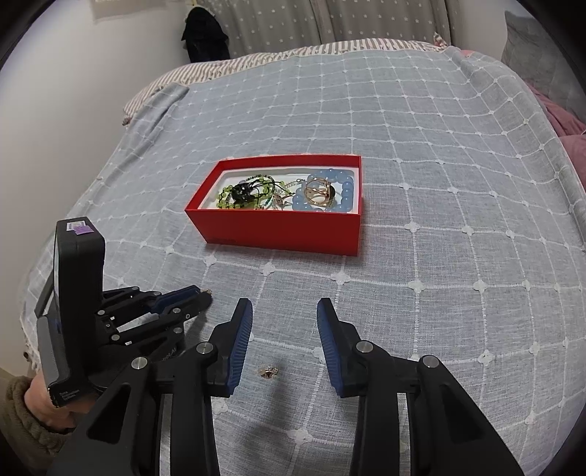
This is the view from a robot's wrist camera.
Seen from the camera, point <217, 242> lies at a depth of 0.257 m.
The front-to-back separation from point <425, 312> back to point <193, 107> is 0.529 m.
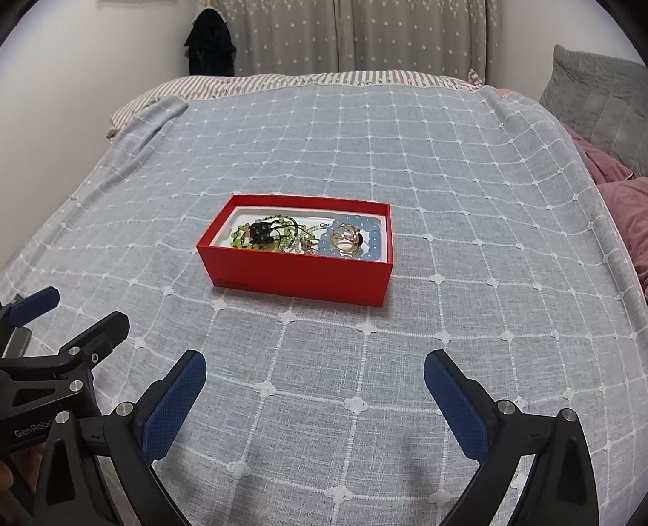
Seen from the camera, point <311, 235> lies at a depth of 0.259 m.
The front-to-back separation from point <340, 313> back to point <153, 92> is 0.493 m.
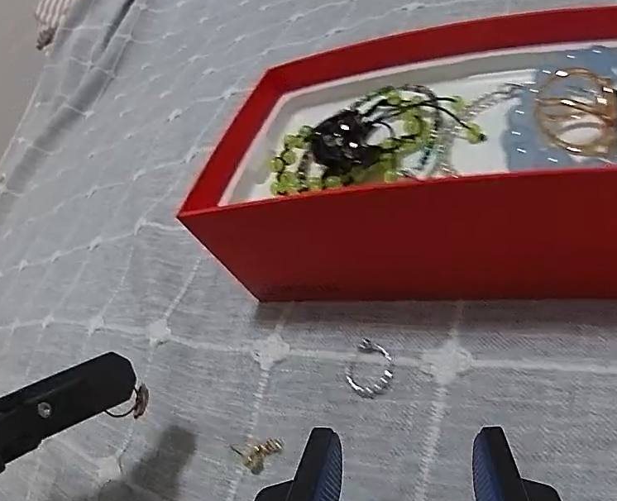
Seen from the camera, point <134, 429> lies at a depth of 0.212 m.
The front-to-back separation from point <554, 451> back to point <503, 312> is 0.037 m.
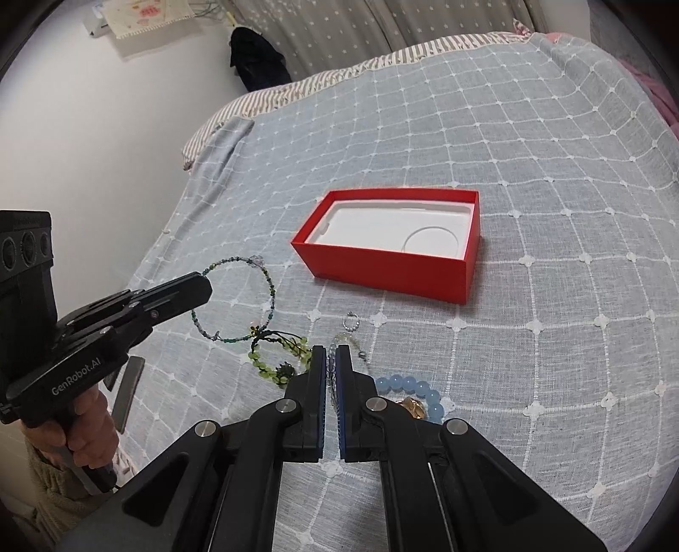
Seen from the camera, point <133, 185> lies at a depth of 1.302 m.
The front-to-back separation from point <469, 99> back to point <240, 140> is 0.409 m.
